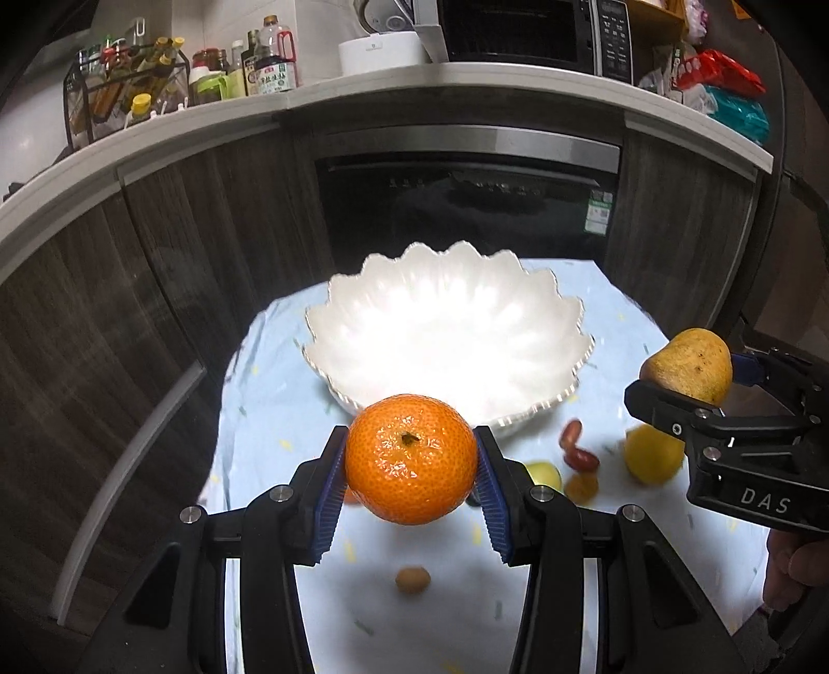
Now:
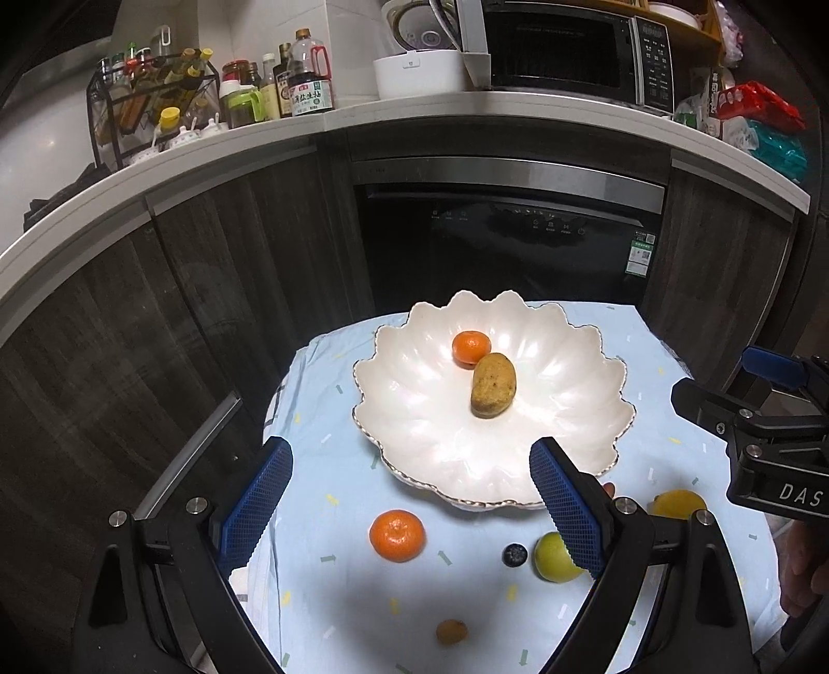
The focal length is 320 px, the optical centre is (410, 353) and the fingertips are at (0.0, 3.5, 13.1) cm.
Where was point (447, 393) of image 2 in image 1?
[402, 337]
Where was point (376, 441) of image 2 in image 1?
[329, 381]
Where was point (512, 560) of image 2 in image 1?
[474, 498]
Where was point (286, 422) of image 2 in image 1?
[243, 375]
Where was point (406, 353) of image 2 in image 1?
[360, 301]
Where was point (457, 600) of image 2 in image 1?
[417, 543]
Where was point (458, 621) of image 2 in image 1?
[419, 568]
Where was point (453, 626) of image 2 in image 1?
[414, 573]
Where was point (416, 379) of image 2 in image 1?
[371, 324]
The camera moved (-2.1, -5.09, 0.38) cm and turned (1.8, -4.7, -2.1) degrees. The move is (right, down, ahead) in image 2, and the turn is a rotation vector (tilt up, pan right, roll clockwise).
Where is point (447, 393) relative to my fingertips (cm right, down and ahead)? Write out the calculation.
In image 1: (402, 337)
Lens distortion: small
Corrected for the turn = (402, 337) rotated by (-1.8, 4.7, 2.1) degrees = (429, 347)
Disparity in y = 347 - 393 = -46 px
Pixels from centre = 347 - 353 = -6 px
Depth = (focal length * move down - pixels from centre * move ahead) / disparity = (320 * (-5.09) - (-6) * 0.38) / (-46) = (-1628.8 - (-2.28)) / (-46) = -1626.52 / (-46) = 35.4 cm
Right of the camera = (x - centre x) * depth / focal length = (447 - 410) * 35.4 / 320 = 4.1 cm
Down from the camera = (y - centre y) * depth / focal length = (393 - 353) * 35.4 / 320 = 4.4 cm
Offset = (right, down, depth) - fingertips = (4.1, 4.4, 35.4) - (0.0, 3.5, 13.1) = (4.1, 0.9, 22.3) cm
Between the fingers? no
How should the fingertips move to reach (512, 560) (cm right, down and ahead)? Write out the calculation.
In image 1: (474, 498)
Lens distortion: too large to triangulate
Estimated depth ~ 21.4 cm
Right of the camera ~ 8.4 cm
Down from the camera ~ 17.2 cm
Offset = (right, down, depth) - fingertips = (8.4, 17.2, 21.4) - (0.0, 3.5, 13.1) = (8.4, 13.7, 8.3) cm
Between the fingers? no
